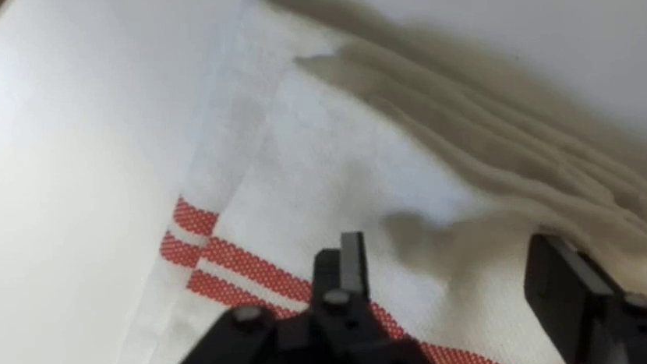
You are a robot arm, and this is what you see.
farther target (the spot at <634, 239>, the spot at <376, 336>): the spot at <634, 239>
the spot at <634, 239> to the spot at <447, 333> dist: 2.4 inches
the spot at <235, 82> distance from viewpoint: 6.9 inches
the spot at <468, 1> range from camera: 6.5 inches
line length the spot at <235, 82> to the spot at <33, 51>: 2.6 inches
the spot at <376, 336> / the spot at <277, 61> distance: 3.7 inches
the spot at <33, 51> depth (from camera): 7.2 inches
